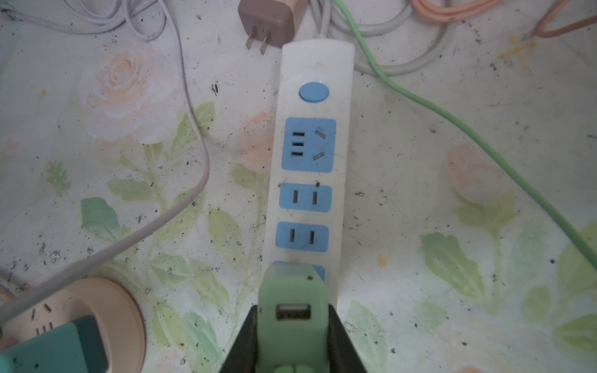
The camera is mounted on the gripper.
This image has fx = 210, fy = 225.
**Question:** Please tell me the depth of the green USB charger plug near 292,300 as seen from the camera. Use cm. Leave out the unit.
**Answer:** 7.5

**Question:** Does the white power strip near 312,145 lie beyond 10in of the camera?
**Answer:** nope

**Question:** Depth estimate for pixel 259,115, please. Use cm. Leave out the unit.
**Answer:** 17.5

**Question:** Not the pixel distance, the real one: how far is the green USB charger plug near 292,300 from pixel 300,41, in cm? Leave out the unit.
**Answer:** 15.1

